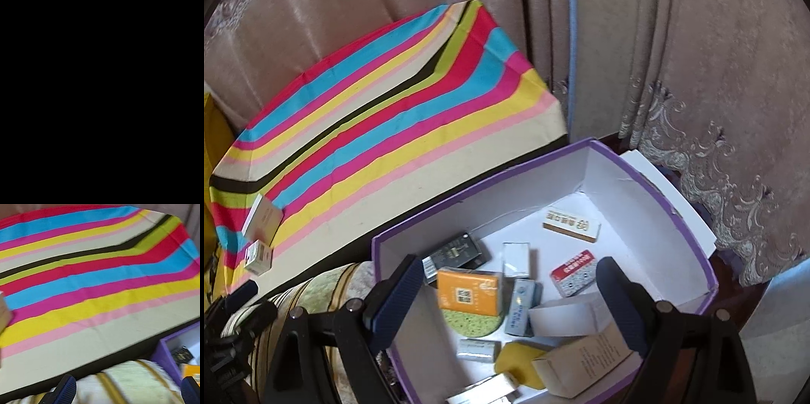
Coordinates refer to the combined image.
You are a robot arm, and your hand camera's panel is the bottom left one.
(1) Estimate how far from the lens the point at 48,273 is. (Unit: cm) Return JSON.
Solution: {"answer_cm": 40.7}
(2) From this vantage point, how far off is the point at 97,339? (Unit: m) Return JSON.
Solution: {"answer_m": 0.248}
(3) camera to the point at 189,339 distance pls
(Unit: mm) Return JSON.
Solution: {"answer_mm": 301}
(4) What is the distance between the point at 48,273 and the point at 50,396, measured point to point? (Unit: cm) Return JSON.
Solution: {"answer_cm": 37.0}
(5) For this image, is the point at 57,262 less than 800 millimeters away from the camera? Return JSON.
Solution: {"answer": true}
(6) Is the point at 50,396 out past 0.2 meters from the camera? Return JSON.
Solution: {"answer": false}
